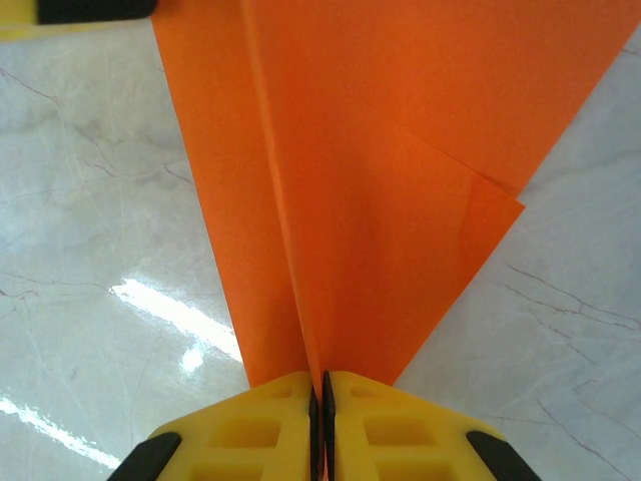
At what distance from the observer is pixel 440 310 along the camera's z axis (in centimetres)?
8.8

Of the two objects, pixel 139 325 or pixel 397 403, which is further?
pixel 139 325

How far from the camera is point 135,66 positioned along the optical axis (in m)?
0.089

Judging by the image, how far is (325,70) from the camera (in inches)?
3.27

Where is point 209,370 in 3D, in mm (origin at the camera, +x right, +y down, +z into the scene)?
(-26, 31, 96)

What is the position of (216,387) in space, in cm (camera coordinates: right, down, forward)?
(-2.4, 3.6, 9.6)

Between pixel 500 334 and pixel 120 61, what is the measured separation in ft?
0.346

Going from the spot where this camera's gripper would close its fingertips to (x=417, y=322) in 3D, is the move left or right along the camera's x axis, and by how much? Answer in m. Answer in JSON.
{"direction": "right", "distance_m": 0.021}

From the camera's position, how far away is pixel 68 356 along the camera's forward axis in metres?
0.100

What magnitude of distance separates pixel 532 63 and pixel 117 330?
111mm

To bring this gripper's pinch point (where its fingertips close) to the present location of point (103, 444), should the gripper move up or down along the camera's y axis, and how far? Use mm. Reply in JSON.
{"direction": "down", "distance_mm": 18}

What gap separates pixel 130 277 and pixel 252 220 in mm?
34

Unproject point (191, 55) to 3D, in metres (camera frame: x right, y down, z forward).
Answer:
(-0.027, -0.040, 0.085)

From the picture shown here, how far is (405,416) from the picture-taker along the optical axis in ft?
0.225

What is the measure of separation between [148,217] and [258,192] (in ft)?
0.091

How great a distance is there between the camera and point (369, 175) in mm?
85

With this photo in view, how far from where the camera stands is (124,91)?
0.090 meters

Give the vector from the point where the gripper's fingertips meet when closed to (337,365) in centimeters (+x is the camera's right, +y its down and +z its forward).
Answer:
(0.4, -0.6, 0.0)

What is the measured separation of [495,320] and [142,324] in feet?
0.273

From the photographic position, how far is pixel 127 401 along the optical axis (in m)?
0.100

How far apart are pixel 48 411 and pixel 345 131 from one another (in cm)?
10.4

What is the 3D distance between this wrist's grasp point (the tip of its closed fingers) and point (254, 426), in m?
0.026

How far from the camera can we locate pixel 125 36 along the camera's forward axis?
8.8cm
